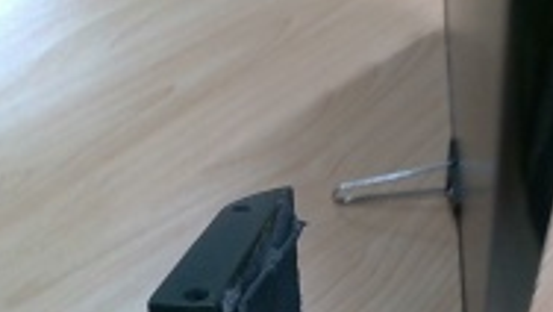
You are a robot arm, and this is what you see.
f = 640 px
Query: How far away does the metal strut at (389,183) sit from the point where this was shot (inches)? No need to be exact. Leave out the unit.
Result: 15
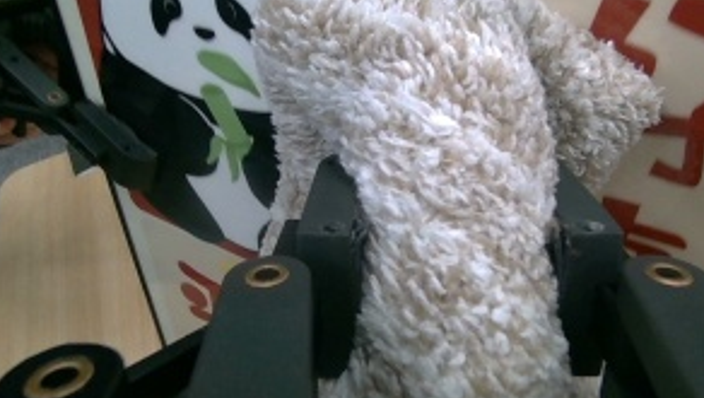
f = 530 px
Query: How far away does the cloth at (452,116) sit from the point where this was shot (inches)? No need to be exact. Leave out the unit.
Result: 3
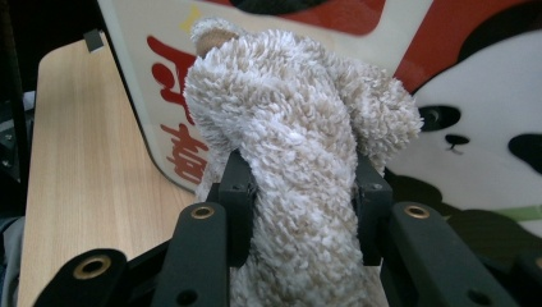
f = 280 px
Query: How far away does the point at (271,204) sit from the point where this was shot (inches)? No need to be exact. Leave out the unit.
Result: 3
